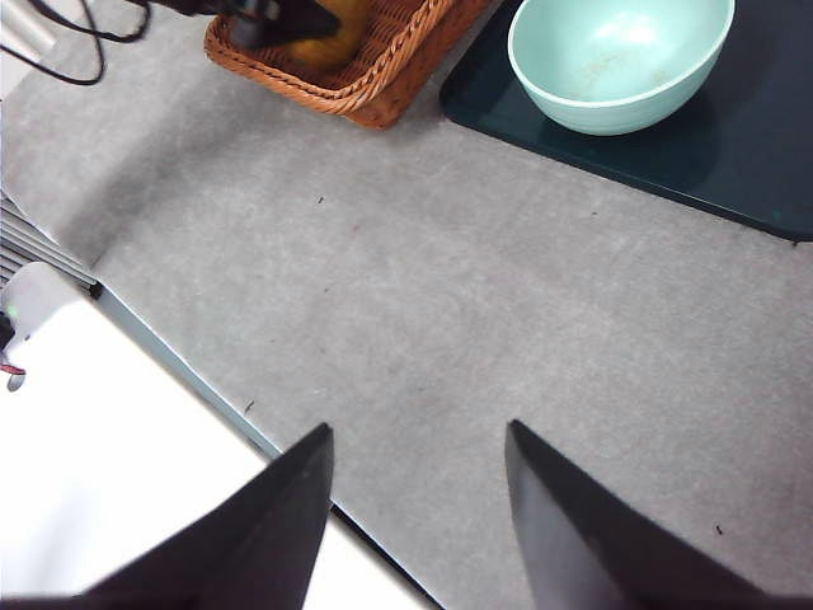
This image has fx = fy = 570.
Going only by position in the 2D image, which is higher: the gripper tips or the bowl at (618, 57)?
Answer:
the bowl at (618, 57)
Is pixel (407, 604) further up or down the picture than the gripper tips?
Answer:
down
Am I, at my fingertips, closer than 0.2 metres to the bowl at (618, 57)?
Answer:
no
